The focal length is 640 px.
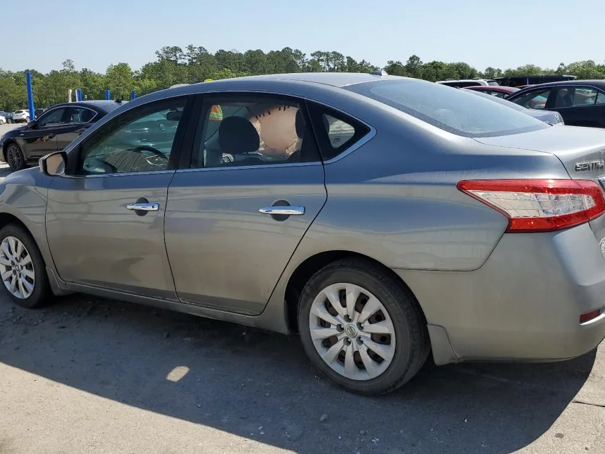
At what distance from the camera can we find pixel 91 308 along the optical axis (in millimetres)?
5166

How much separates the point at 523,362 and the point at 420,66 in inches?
2922

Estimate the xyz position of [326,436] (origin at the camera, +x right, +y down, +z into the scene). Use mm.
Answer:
(121, 1040, 3168)

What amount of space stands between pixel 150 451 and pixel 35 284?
7.97 ft

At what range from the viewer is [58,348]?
14.5 feet

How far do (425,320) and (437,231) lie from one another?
0.51m

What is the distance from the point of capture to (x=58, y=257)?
478 centimetres

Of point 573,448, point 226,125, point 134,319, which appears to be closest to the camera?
point 573,448

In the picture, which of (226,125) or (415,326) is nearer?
(415,326)

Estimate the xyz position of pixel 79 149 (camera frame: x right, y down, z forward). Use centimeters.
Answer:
(-161, -56, 467)

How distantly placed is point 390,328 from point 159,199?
5.64 feet

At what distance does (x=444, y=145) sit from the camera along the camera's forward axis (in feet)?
10.4

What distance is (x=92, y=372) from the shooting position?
4.03 metres

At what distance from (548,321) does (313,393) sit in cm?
136

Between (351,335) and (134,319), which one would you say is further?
(134,319)

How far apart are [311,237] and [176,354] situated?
142 centimetres

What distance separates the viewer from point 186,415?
11.3ft

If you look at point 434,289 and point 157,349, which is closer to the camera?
point 434,289

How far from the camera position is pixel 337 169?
3.41 meters

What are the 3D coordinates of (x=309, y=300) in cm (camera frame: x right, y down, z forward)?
(4, 41, 357)

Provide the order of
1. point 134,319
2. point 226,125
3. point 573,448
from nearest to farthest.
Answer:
point 573,448, point 226,125, point 134,319

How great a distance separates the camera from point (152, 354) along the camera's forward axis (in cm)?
426

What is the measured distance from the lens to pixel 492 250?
116 inches
